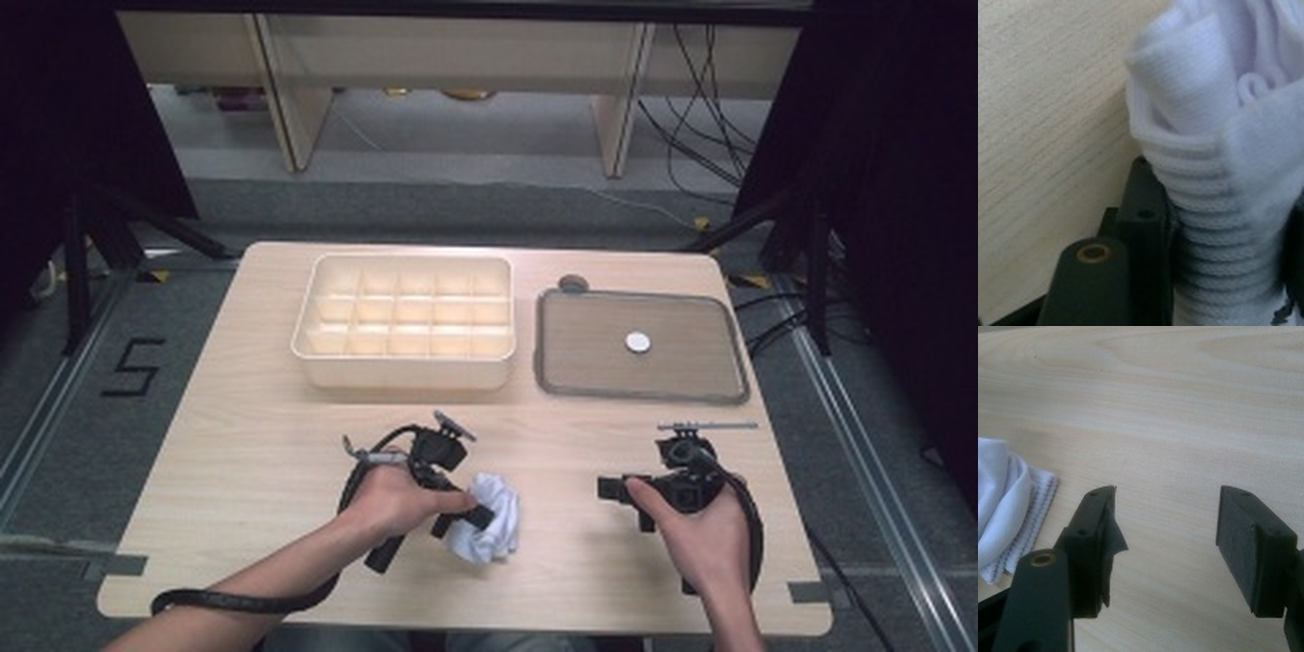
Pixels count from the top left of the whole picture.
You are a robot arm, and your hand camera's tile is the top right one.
[request] How much distance lies between the ribbed cuff seen at <1228, 233> and point <1008, 198>, point to point?
A. 8.6 cm B. 5.7 cm C. 12.9 cm
[reply] B. 5.7 cm
[request] Find the depth of the ribbed cuff seen at <1228, 233>.
A. 12.2 cm B. 8.1 cm C. 18.5 cm D. 27.9 cm
[reply] B. 8.1 cm
[request] Of point <1239, 202> and point <983, 107>, which one is farther from the camera?
A. point <983, 107> B. point <1239, 202>
[reply] A. point <983, 107>
[request] In this picture, how far from the camera is point <1205, 188>?
A. 12.6 cm B. 7.8 cm
[reply] B. 7.8 cm
[request] How far is point <1034, 26> from where the picture was taken?
A. 21.8 cm B. 11.4 cm
[reply] B. 11.4 cm
